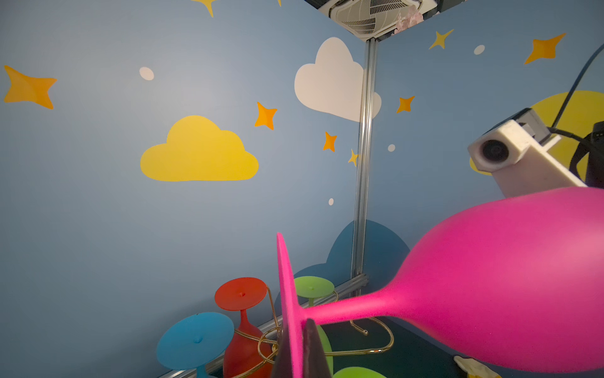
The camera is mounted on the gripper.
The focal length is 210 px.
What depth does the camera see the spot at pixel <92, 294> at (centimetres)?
38.8
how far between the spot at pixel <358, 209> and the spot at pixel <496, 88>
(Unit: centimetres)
50.3
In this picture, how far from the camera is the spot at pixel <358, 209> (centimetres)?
85.3
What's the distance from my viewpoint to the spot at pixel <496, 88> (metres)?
0.538
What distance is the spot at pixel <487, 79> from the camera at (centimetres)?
55.0
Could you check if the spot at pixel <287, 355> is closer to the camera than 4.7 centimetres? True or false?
false
